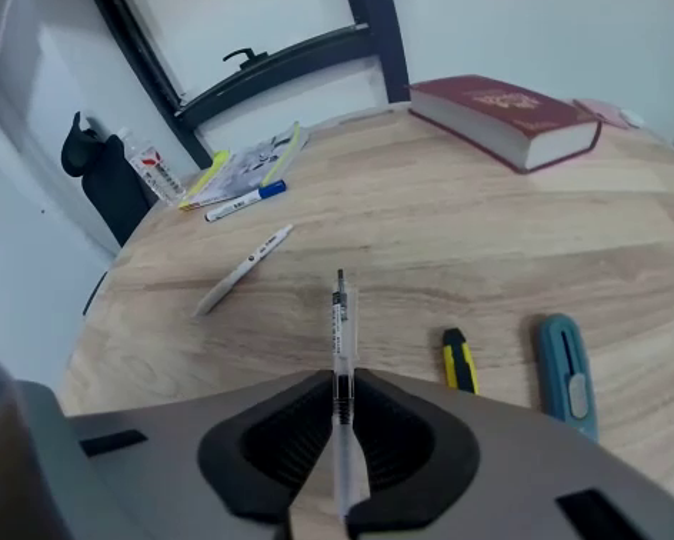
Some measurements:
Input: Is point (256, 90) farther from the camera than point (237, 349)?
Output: Yep
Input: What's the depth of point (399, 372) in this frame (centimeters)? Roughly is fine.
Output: 13 centimeters
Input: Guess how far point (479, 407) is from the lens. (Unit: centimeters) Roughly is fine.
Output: 6 centimeters
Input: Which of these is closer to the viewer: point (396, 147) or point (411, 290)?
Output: Point (411, 290)
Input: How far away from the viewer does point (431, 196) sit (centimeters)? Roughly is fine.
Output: 20 centimeters
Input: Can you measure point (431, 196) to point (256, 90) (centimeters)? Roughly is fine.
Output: 84 centimeters
